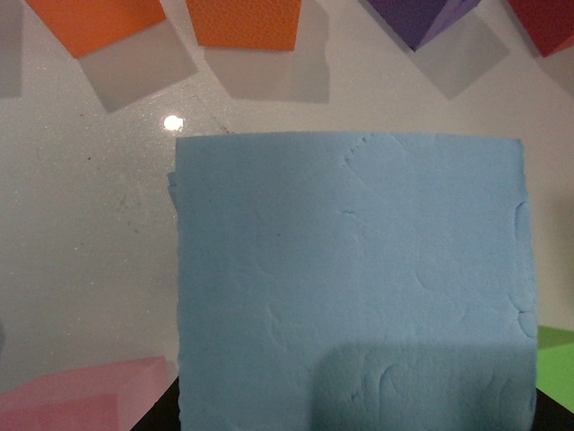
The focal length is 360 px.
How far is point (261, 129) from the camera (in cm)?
21.9
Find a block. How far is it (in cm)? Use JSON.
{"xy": [357, 285], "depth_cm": 6.0}
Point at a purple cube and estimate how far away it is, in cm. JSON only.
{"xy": [417, 20], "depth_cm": 21.6}
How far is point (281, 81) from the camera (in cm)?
22.6
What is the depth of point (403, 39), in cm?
23.5
